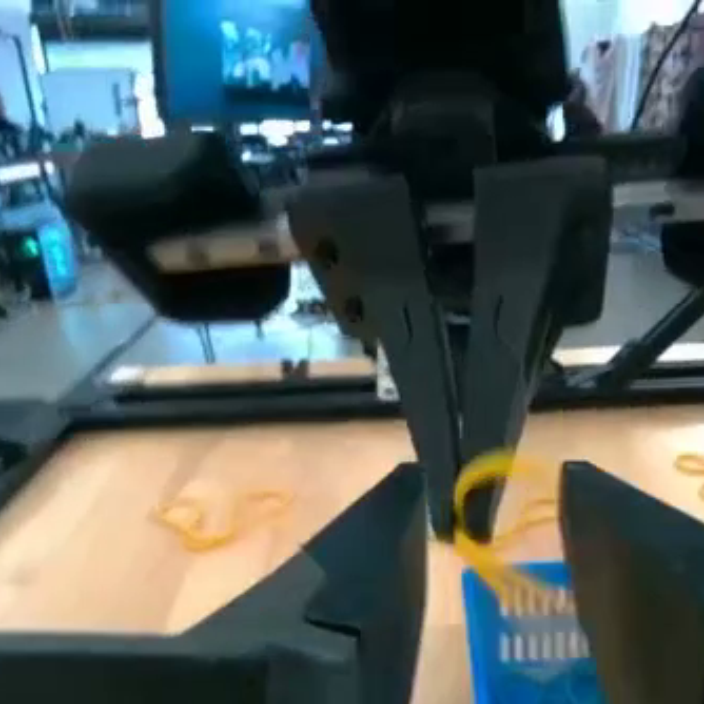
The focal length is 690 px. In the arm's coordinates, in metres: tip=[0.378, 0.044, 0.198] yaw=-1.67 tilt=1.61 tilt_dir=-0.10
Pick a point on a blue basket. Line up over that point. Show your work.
Blue basket: pixel (534, 673)
Going straight down, the gripper lands: below the picture
Gap right in the picture ≈ 0.030 m
Gap up in the picture ≈ 0.174 m
Picture right, in the arm's axes = (cos(yaw), sin(yaw)) = (cos(-1.67), sin(-1.67)) = (-0.099, -0.995)
Picture up, in the arm's axes = (-sin(yaw), cos(yaw)) = (0.995, -0.099)
Move = gap right × picture right + gap up × picture up = 0.030 × (-0.099, -0.995) + 0.174 × (0.995, -0.099) = (0.170, -0.047) m
New position = tip + move = (0.378, 0.044) + (0.170, -0.047) = (0.548, -0.003) m
Distance to move = √(0.170² + (-0.047)²) = 0.176 m
Lined up before the move (within 0.02 m)? 0.176 ≥ 0.02, so no
